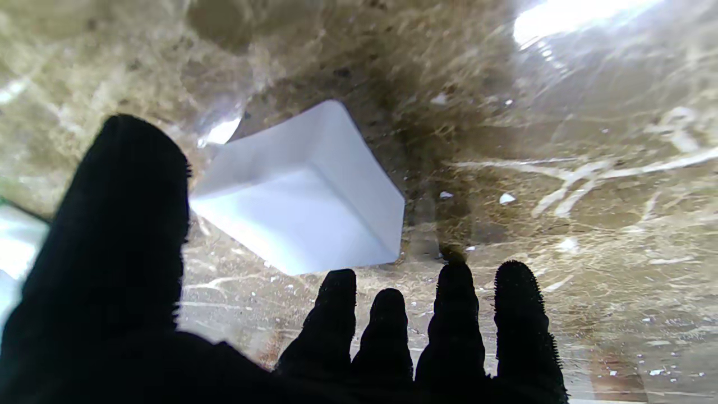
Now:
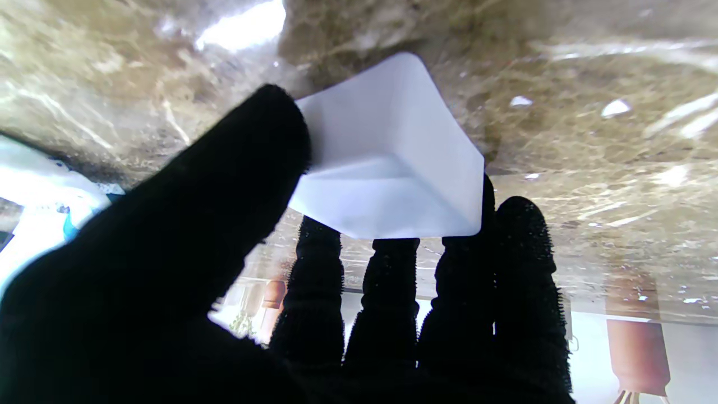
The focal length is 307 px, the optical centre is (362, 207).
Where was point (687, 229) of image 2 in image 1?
[605, 291]
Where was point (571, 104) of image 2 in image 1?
[478, 196]
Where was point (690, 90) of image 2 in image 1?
[546, 187]
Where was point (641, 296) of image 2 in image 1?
[611, 371]
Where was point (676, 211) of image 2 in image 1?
[587, 275]
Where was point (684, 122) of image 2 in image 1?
[553, 207]
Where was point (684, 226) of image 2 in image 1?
[601, 289]
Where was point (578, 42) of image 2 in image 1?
[468, 161]
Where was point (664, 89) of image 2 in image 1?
[531, 186]
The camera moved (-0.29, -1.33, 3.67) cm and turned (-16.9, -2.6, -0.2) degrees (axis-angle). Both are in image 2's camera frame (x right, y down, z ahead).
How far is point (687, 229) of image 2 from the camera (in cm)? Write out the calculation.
In image 1: (605, 291)
Lens distortion: small
With the camera's turn undone = (605, 291) rotated by (16.9, 2.6, 0.2) degrees = (619, 201)
Disparity in x = 619 - 687 = -68 px
Pixels from centre = 619 - 362 = 257 px
Depth = (focal length * move right - pixels from centre * move ahead) / disparity = (307 * (-0.29) - 257 * 3.67) / (-68) = (-89.03 - 943.19) / (-68) = -1032.22 / (-68) = 15.2 cm
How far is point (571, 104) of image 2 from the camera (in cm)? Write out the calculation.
In image 1: (478, 196)
Lens distortion: small
With the camera's turn undone = (478, 196) rotated by (16.9, 2.6, 0.2) degrees = (502, 101)
Disparity in x = 502 - 571 = -69 px
Pixels from centre = 502 - 362 = 140 px
Depth = (focal length * move right - pixels from centre * move ahead) / disparity = (307 * (-0.29) - 140 * 3.67) / (-69) = (-89.03 - 513.8) / (-69) = -602.83 / (-69) = 8.7 cm
